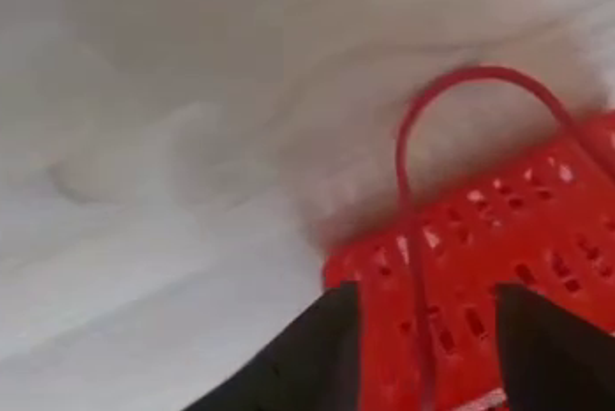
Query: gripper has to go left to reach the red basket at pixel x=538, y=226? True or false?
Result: false
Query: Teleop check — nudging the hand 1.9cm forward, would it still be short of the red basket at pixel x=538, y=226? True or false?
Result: true
